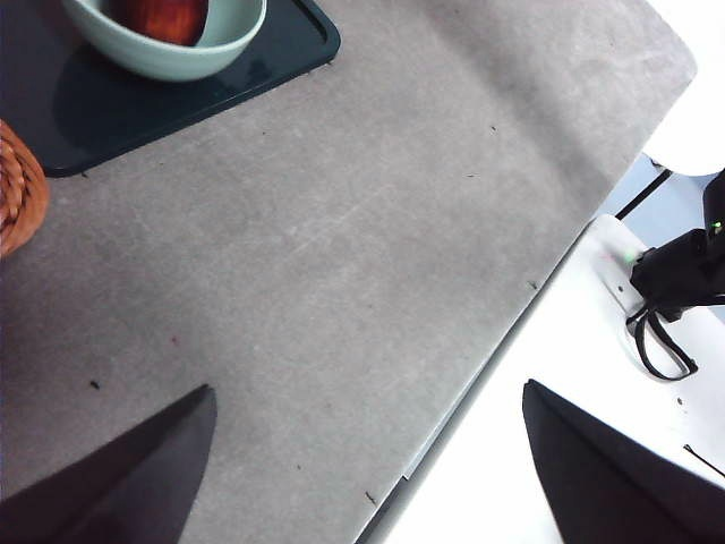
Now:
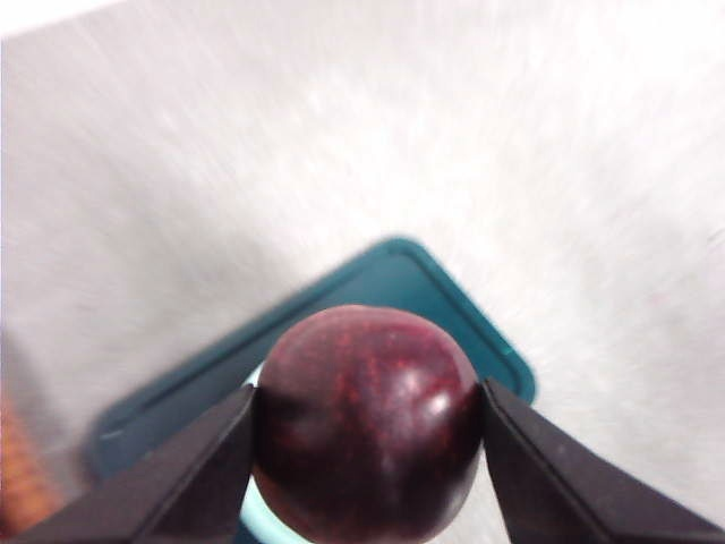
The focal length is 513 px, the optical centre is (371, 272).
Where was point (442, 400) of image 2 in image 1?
out of view
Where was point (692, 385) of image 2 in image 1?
[455, 73]
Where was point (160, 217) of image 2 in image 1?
out of view
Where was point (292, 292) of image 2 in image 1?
out of view
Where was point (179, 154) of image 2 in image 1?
out of view
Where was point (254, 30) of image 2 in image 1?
out of view
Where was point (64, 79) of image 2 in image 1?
out of view
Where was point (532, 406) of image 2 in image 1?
[336, 59]
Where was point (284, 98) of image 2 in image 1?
out of view
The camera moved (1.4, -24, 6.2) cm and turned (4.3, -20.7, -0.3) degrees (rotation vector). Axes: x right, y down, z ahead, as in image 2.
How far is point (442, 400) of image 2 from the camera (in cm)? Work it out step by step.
In image 1: out of view, so can't triangulate
Depth ≈ 10.7 cm
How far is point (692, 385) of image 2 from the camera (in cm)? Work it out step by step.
In image 1: (455, 73)
Lens distortion: small
Without the rotation = (455, 73) rotated by (-4.3, 20.7, 0.3) degrees = (663, 94)
Disparity in y = 94 - 385 = -291 px
Pixels from centre = 94 - 272 = -178 px
Depth = (focal length * move down - pixels from centre * move ahead) / disparity = (513 * (-24) - (-178) * 6.2) / (-291) = (-12312 - (-1103.6)) / (-291) = -11208.4 / (-291) = 38.5 cm
